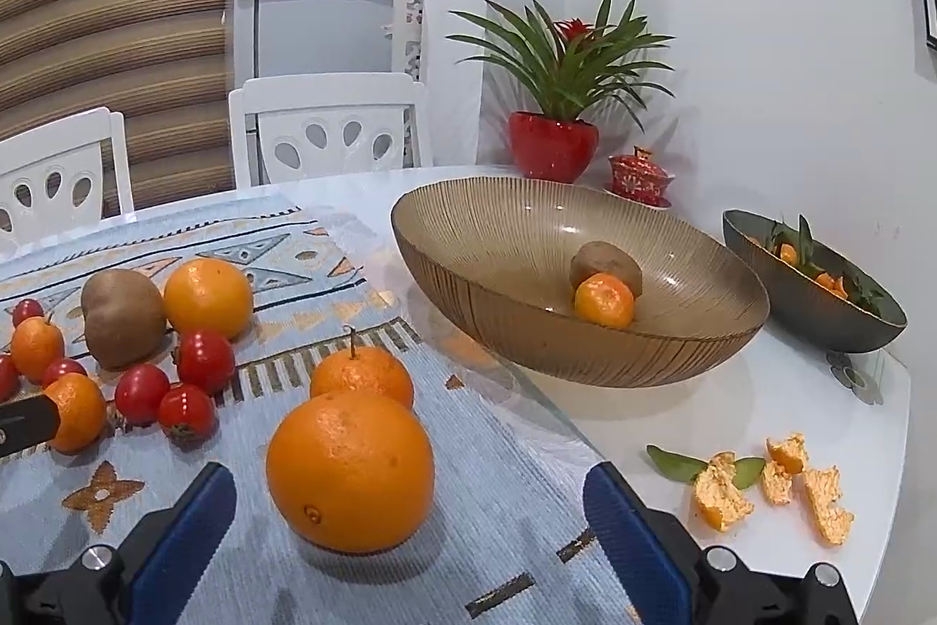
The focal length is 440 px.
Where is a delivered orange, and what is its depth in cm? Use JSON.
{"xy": [349, 464], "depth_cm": 12.4}
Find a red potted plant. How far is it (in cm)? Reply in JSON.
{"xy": [574, 66], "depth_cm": 53.5}
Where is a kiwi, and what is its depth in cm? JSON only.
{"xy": [123, 313], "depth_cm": 21.2}
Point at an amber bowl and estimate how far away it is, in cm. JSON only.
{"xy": [486, 246], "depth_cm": 36.2}
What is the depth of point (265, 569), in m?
0.140
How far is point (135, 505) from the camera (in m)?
0.155
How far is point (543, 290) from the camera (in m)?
0.335
